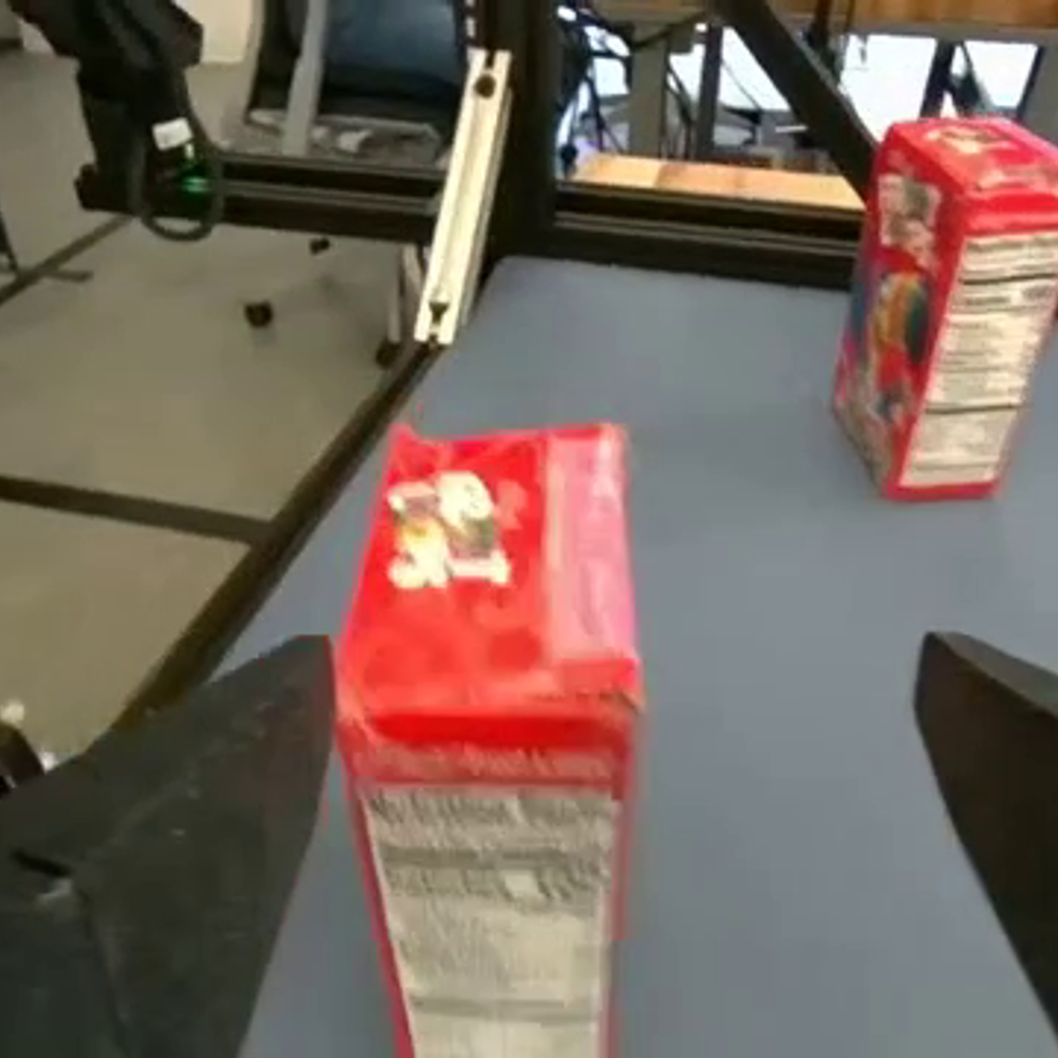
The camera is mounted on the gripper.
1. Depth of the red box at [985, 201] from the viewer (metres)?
0.288 metres
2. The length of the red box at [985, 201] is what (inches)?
5.1 inches
